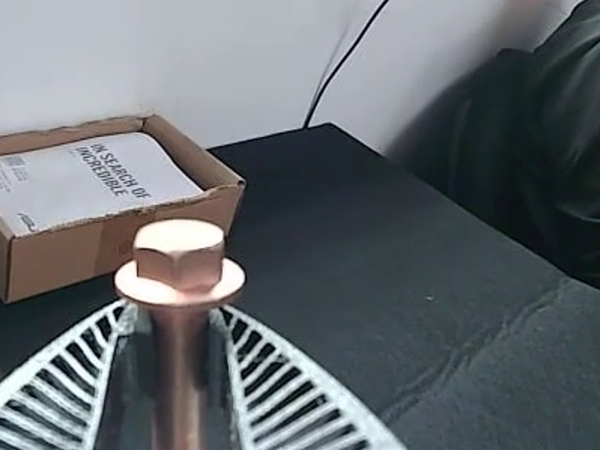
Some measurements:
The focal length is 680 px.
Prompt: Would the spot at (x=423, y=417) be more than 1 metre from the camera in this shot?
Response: no

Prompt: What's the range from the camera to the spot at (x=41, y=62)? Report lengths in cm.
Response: 44.6 centimetres

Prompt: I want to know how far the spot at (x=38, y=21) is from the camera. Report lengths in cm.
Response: 42.9 centimetres

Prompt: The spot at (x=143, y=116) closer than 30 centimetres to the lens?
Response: no

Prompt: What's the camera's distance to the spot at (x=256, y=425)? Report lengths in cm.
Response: 9.3 centimetres

